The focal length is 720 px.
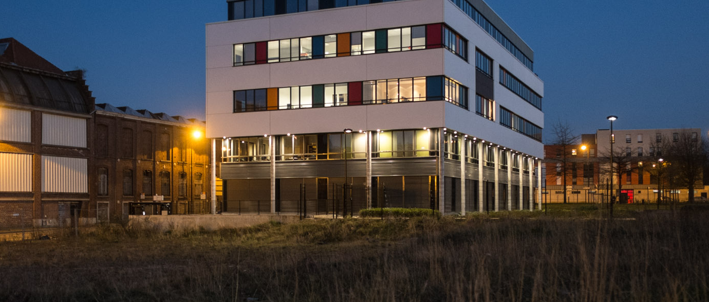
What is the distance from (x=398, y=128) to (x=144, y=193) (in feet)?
97.6

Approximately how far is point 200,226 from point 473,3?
3155 centimetres

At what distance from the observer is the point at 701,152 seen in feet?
244

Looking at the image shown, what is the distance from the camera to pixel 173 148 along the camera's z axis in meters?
72.1

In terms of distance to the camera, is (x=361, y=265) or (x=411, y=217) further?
(x=411, y=217)

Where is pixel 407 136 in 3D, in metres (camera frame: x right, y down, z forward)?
(3.71, -1.05, 50.23)

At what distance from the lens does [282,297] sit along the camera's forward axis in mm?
10111

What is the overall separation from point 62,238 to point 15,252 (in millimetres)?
6541

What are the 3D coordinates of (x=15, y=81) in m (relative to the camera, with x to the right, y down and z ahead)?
(-26.58, -5.47, 55.03)

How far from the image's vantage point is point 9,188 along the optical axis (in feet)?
173

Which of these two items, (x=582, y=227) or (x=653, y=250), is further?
(x=582, y=227)

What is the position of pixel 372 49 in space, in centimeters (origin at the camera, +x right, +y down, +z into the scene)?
(128, -720, 5057)

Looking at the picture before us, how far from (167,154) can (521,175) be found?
116 feet

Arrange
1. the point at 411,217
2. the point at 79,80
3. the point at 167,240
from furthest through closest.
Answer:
1. the point at 79,80
2. the point at 411,217
3. the point at 167,240

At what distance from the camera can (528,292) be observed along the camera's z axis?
379 inches

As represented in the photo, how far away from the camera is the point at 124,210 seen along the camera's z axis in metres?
62.1

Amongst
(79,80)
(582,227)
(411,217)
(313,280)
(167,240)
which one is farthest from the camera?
(79,80)

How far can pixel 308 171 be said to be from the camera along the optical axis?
5253 centimetres

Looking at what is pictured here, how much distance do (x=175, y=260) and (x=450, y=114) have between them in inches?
1303

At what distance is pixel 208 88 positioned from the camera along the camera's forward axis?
182 ft

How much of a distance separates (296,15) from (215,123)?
1049 cm

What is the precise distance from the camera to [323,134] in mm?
52127

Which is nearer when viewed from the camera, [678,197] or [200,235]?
[200,235]
